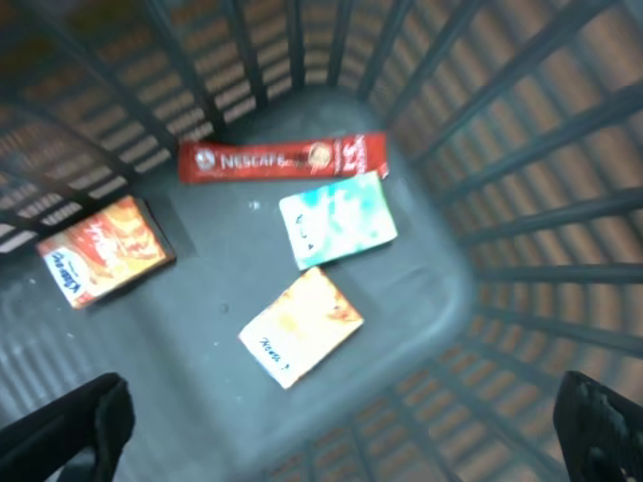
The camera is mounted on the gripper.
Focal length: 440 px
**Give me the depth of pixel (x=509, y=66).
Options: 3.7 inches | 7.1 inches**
7.1 inches

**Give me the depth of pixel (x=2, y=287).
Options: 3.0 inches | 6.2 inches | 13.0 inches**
13.0 inches

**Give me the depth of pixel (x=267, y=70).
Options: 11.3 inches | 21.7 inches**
11.3 inches

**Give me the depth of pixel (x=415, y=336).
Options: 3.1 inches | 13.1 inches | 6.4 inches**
13.1 inches

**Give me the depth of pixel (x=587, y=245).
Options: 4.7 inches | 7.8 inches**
7.8 inches

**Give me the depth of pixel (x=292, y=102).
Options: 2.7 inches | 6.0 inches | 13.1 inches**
13.1 inches

